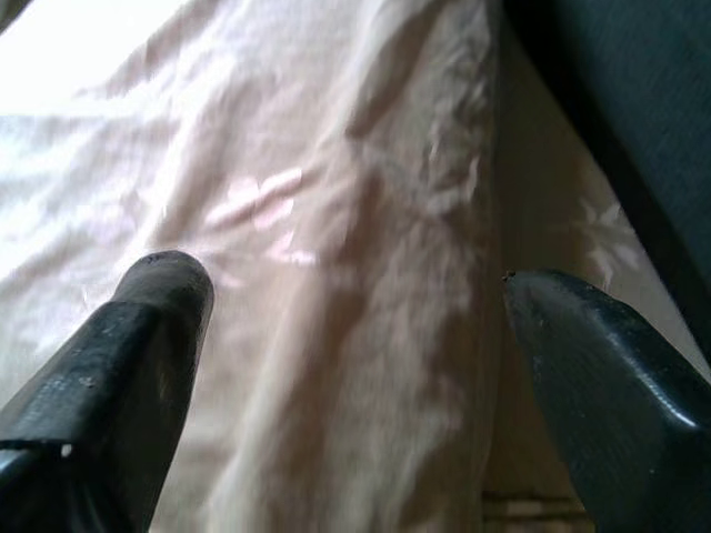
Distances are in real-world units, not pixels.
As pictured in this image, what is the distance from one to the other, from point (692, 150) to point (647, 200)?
0.059 meters

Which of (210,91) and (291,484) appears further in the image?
(210,91)

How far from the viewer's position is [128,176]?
8.60 inches

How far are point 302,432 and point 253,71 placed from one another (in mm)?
194

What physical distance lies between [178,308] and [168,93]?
0.209m

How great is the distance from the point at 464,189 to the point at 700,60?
0.613 ft

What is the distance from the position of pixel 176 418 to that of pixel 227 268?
0.372ft

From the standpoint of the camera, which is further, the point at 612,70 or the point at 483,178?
the point at 612,70

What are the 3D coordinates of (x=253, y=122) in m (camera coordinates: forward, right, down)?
(0.227, -0.051, -0.071)

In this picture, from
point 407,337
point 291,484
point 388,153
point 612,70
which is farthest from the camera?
point 612,70

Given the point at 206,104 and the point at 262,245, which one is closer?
the point at 262,245

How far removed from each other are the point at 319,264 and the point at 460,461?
9.4cm

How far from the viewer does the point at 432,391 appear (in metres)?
0.172

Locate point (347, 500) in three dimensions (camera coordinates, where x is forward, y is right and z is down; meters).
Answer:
(0.144, -0.002, 0.077)

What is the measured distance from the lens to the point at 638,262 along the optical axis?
13.42 inches

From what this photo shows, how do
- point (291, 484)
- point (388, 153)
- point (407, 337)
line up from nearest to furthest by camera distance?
point (291, 484) → point (407, 337) → point (388, 153)

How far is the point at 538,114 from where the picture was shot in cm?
40.6

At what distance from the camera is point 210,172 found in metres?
0.213

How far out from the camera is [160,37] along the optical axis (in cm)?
27.5

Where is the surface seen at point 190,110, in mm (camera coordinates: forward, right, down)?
(237, -87, -81)

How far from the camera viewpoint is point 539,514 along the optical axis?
0.254 m

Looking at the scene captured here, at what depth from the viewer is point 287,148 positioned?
214mm

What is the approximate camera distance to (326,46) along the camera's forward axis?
9.77 inches
